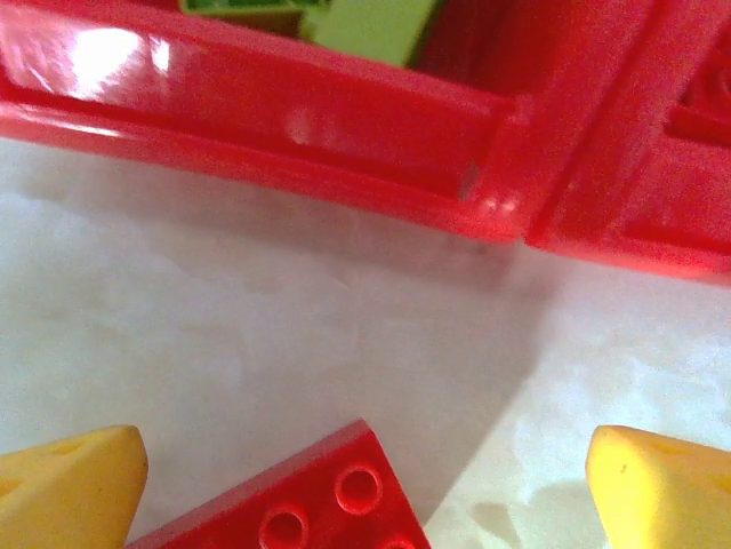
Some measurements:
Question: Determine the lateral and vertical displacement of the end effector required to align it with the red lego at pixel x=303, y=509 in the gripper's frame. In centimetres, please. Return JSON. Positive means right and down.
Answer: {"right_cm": -1.3, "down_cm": 0.7}

